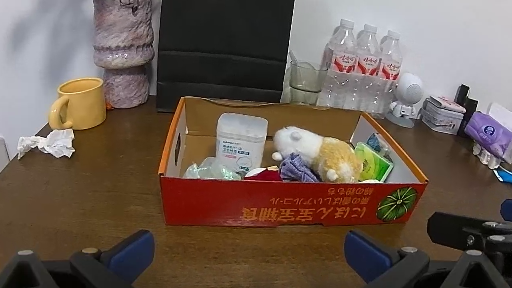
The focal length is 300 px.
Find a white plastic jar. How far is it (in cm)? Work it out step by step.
Position in the image: (241, 135)
Opposite edges: (216, 140), (263, 148)
Size in the image = √((263 − 216)² + (148 − 140)²) = 48 px
Real size ≈ 6.3 cm
Depth = focal length × real size / size in the image = 300 × 6.3 / 48 = 39.4 cm
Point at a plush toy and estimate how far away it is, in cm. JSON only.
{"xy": [332, 159], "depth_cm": 37.6}
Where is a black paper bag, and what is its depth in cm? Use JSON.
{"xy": [226, 16], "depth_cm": 51.9}
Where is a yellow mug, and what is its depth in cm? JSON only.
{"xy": [79, 108], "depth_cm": 48.2}
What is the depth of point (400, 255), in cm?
9.7
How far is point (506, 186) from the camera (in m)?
0.497
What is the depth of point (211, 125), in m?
0.513
